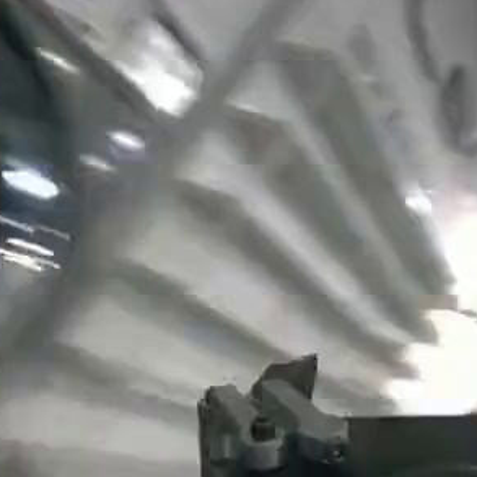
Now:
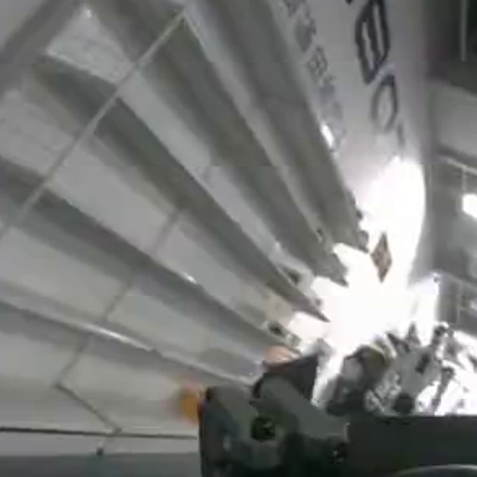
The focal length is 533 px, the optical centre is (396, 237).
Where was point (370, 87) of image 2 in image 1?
[454, 156]
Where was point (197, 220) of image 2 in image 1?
[310, 304]
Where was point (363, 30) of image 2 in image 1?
[446, 104]
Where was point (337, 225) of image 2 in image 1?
[432, 292]
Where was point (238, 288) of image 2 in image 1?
[348, 363]
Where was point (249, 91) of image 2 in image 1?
[349, 181]
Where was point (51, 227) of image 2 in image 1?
[190, 325]
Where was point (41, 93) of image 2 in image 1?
[180, 212]
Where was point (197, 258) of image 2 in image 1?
[311, 338]
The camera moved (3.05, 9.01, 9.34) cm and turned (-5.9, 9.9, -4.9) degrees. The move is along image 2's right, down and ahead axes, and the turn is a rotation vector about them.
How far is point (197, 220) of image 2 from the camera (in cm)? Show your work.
Same point in image 1: (310, 304)
Lens distortion: small
Without the rotation = (310, 304) rotated by (5.9, -9.9, 4.9) degrees = (209, 239)
Disparity in y = 239 - 220 = 19 px
Pixels from centre = 239 - 237 = 2 px
Depth = (focal length * move down - pixels from centre * move ahead) / disparity = (533 * 9.01 - 2 * 9.34) / 19 = (4802.33 - 18.68) / 19 = 4783.65 / 19 = 251.8 cm
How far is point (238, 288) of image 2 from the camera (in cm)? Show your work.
Same point in image 1: (348, 363)
Lens distortion: small
Without the rotation = (348, 363) rotated by (5.9, -9.9, 4.9) degrees = (246, 301)
Disparity in y = 301 - 288 = 13 px
Pixels from centre = 301 - 237 = 64 px
Depth = (focal length * move down - pixels from centre * move ahead) / disparity = (533 * 9.01 - 64 * 9.34) / 13 = (4802.33 - 597.76) / 13 = 4204.57 / 13 = 323.4 cm
